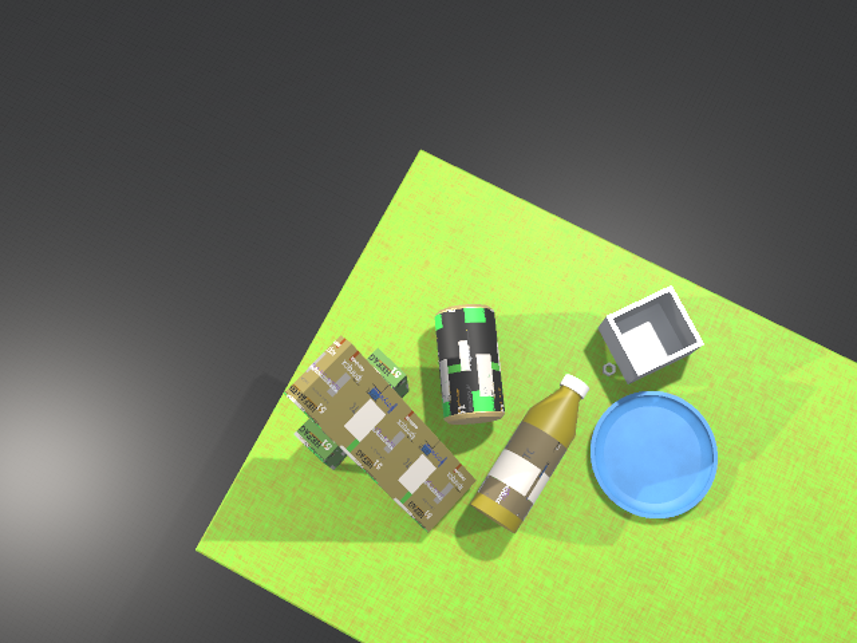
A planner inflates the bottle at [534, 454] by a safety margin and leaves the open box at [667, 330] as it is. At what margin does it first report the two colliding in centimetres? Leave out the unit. 5
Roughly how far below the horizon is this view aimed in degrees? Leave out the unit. 77
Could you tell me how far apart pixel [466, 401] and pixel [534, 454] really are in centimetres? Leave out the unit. 9
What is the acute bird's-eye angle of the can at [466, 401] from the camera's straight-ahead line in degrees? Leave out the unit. 3
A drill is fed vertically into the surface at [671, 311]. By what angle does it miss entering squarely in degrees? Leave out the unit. 89
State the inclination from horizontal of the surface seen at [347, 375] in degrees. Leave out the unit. 46
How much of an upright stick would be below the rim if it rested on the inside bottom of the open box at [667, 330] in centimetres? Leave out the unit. 5
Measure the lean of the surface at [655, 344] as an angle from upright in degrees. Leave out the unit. 90
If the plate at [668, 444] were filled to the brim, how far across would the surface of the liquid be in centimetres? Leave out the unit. 13
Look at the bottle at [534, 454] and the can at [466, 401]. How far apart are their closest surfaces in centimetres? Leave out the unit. 2
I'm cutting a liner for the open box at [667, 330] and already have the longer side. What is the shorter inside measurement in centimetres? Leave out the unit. 6
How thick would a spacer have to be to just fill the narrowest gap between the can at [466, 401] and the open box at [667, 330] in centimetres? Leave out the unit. 12
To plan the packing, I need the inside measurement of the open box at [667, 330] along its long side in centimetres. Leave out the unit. 7
